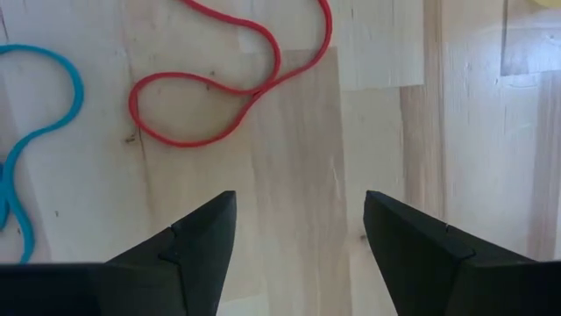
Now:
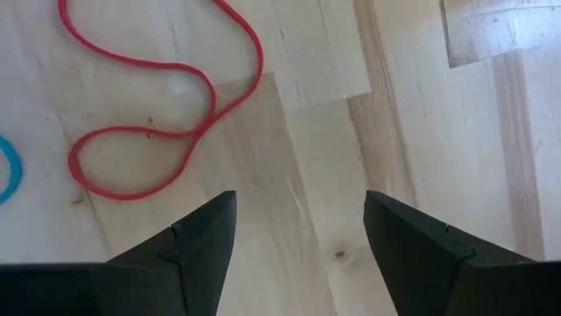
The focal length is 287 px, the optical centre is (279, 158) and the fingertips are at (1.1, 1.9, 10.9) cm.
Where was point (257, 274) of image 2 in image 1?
[284, 245]
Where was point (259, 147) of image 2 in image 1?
[310, 120]
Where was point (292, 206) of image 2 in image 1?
[330, 184]
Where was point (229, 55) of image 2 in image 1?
[299, 23]
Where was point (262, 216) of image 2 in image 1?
[299, 189]
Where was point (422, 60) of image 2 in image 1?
[476, 63]
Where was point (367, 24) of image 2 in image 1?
[432, 19]
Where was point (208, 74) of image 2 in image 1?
[277, 38]
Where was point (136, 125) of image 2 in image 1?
[197, 75]
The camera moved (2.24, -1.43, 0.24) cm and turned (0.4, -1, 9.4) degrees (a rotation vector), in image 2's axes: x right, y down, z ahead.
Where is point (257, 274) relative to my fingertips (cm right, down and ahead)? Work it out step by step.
Same point in image 1: (284, 245)
Lens distortion: small
Without the rotation = (284, 245) rotated by (-0.4, 1, -9.4) degrees = (303, 245)
Parallax in x = 303 − 257 = 46 px
Pixels from centre = 303 − 279 = 24 px
Depth = (focal length × move right − pixels from centre × move ahead) / parallax = (287 × 2.24 − 24 × 0.24) / 46 = (642.88 − 5.76) / 46 = 637.12 / 46 = 13.9 cm
Right of the camera = (x − centre x) × depth / focal length = (257 − 279) × 13.9 / 287 = -1.1 cm
Down from the camera = (y − centre y) × depth / focal length = (274 − 158) × 13.9 / 287 = 5.6 cm
From the fingertips = (right, down, depth) − fingertips = (-1.1, 5.6, 13.9) − (1.1, 1.9, 10.9) = (-2.2, 3.7, 3.0) cm
If I closed now, would that point be between the fingertips? no
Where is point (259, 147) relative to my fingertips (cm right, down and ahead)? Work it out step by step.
Same point in image 1: (310, 120)
Lens distortion: small
Without the rotation = (310, 120) rotated by (-0.4, 1, -9.4) degrees = (309, 117)
Parallax in x = 309 − 259 = 50 px
Pixels from centre = 309 − 279 = 30 px
Depth = (focal length × move right − pixels from centre × move ahead) / parallax = (287 × 2.24 − 30 × 0.24) / 50 = (642.88 − 7.2) / 50 = 635.68 / 50 = 12.7 cm
Right of the camera = (x − centre x) × depth / focal length = (259 − 279) × 12.7 / 287 = -0.9 cm
Down from the camera = (y − centre y) × depth / focal length = (147 − 158) × 12.7 / 287 = -0.5 cm
From the fingertips = (right, down, depth) − fingertips = (-0.9, -0.5, 12.7) − (1.1, 1.9, 10.9) = (-2.0, -2.4, 1.8) cm
If I closed now, would that point be between the fingertips? no
